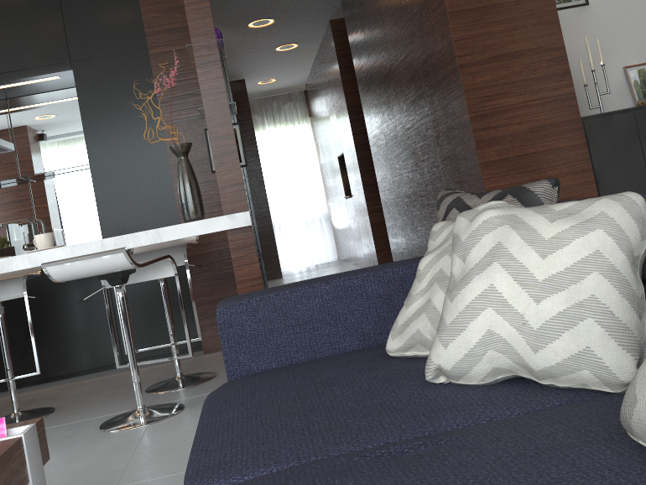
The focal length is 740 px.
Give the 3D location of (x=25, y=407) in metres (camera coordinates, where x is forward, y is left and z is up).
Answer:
(3.91, 1.54, -0.85)

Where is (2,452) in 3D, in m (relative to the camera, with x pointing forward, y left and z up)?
(1.53, 0.65, -0.42)

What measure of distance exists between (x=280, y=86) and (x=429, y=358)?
9.09 m

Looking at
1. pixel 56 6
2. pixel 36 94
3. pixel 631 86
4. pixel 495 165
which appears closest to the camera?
pixel 495 165

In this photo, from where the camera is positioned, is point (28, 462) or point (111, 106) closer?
point (28, 462)

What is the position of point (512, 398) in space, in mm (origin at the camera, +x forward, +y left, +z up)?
(1354, -333, -274)

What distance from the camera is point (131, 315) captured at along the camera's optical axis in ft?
15.0

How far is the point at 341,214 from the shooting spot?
935 cm

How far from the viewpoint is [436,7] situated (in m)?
3.72

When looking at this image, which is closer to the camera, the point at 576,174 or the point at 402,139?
the point at 576,174

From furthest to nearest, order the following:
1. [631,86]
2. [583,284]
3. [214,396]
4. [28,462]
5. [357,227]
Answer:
[357,227] > [631,86] > [214,396] > [28,462] > [583,284]

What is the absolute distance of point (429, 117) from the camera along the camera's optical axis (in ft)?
14.1

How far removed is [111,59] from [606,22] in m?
2.96

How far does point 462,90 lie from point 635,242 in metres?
2.37

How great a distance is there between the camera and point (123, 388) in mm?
3913

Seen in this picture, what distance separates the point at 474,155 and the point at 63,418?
7.54ft

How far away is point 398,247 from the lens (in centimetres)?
604

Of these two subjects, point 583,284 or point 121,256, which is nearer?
point 583,284

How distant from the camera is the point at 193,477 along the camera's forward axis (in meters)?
1.30

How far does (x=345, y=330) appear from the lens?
211cm

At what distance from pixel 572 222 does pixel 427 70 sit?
2.88 m

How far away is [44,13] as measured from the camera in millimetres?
4480

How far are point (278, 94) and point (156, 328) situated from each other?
254 inches
